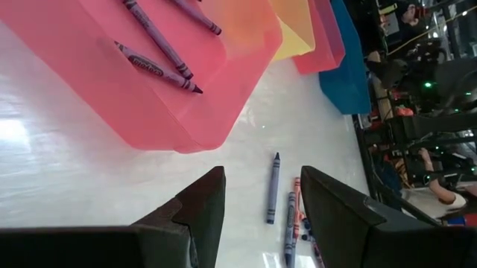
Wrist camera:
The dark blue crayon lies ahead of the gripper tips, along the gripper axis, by 17 centimeters.
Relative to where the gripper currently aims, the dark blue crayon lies 3 centimeters right and 11 centimeters down.
